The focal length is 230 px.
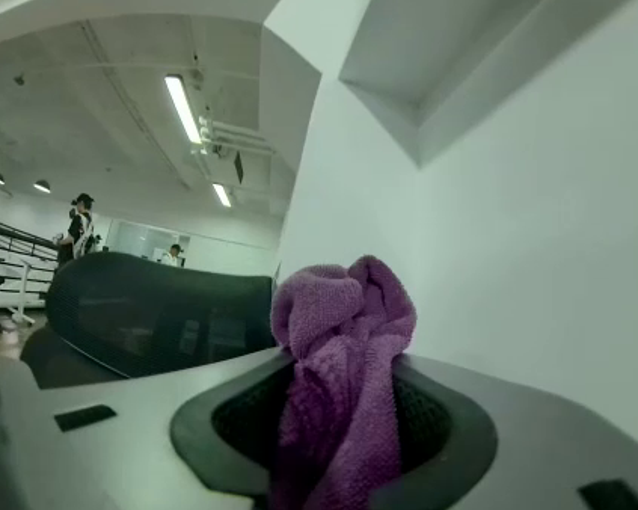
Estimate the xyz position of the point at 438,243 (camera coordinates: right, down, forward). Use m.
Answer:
(0.158, -0.014, 0.279)

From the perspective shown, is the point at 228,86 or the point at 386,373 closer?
the point at 386,373

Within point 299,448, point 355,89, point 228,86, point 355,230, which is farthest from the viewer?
point 228,86

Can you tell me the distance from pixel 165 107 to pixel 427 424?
12.769 feet

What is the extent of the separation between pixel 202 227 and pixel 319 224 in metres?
5.092

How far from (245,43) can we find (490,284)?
8.607 feet

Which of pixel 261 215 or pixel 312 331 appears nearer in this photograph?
pixel 312 331

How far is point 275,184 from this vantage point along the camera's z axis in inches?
159.21

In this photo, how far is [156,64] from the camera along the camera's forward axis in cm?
177.6

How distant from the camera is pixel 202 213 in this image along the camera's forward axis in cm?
471.8

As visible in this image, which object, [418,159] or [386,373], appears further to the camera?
[418,159]

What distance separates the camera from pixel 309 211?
298 millimetres

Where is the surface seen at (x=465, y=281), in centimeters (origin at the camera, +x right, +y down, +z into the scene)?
(16.2, 3.1, 22.4)

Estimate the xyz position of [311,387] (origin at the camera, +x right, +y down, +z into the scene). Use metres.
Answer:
(-0.004, 0.056, 0.090)

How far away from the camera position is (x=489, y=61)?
18.7 cm

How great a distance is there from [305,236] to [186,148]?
4.225m

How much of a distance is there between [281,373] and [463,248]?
0.239 m

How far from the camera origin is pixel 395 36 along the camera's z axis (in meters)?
0.264

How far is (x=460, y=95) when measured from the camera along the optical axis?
24.6cm

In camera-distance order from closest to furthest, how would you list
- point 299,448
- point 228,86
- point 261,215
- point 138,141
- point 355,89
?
point 299,448 < point 355,89 < point 228,86 < point 138,141 < point 261,215

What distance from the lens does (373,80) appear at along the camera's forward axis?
356 mm

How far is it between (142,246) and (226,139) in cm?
338.5

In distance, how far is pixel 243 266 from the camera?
4.822 m
